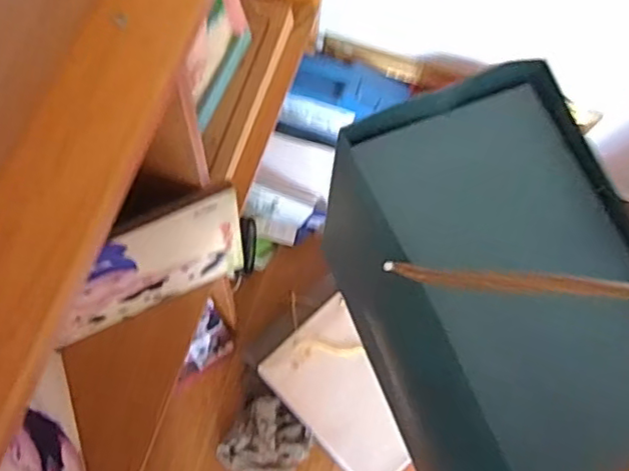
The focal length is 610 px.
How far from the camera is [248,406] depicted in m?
1.145

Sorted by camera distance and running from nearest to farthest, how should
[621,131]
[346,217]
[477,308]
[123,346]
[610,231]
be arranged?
[477,308] < [610,231] < [346,217] < [123,346] < [621,131]

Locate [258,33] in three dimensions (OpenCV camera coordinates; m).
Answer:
(-0.082, -0.289, 0.873)

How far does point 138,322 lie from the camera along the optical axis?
0.768 m

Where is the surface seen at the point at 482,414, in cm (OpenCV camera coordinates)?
(8.5, 9.3, 32.8)

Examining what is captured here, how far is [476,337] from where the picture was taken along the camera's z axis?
0.337 metres

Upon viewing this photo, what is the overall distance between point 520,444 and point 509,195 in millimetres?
155

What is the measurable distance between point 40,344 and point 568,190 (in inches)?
12.58

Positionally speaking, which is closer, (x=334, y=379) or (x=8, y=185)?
(x=8, y=185)

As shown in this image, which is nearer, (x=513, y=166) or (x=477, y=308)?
(x=477, y=308)

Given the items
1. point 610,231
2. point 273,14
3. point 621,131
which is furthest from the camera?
point 621,131

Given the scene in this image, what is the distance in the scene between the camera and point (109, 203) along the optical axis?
0.348 m

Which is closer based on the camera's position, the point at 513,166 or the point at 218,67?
the point at 513,166

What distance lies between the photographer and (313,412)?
1065mm

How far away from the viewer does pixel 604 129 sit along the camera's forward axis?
102.3 cm

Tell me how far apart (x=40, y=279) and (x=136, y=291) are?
39.1cm

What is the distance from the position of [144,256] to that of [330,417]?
0.553 m

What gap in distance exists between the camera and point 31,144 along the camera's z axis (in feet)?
1.132

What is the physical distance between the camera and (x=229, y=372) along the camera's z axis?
3.810 ft

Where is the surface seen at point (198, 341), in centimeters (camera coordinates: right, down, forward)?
(-20.6, 18.6, 106.1)

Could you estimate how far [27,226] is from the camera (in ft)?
1.079

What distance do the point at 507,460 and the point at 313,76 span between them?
2.722 feet

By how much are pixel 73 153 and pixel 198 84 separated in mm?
472
